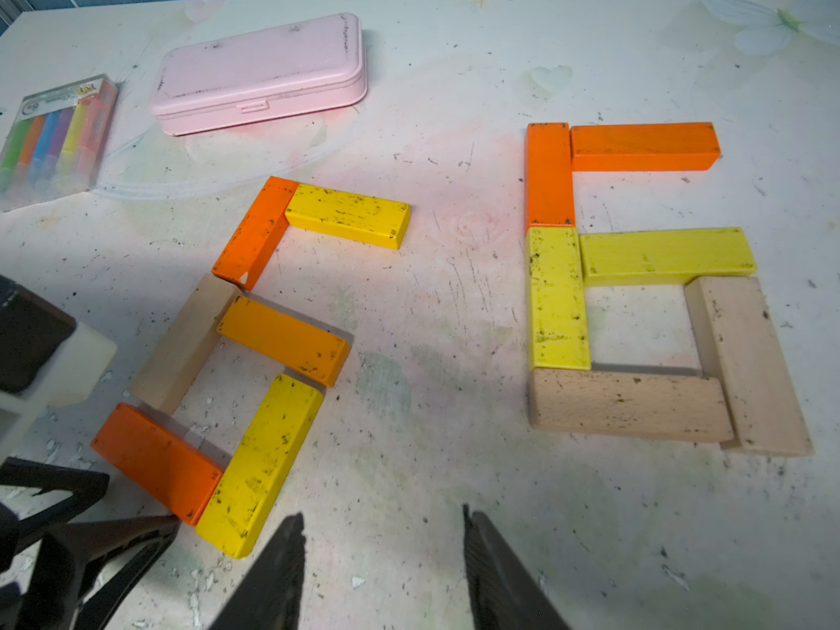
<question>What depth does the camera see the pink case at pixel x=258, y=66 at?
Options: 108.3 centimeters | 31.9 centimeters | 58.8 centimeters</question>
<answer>31.9 centimeters</answer>
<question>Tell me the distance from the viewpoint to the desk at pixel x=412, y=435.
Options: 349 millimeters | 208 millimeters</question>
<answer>208 millimeters</answer>
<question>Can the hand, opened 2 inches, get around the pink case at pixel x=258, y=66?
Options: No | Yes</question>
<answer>No</answer>
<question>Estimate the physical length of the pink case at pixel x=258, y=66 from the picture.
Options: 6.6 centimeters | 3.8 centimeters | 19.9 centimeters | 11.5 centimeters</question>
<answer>19.9 centimeters</answer>
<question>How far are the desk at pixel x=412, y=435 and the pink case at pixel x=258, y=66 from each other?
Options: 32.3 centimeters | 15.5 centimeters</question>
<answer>32.3 centimeters</answer>
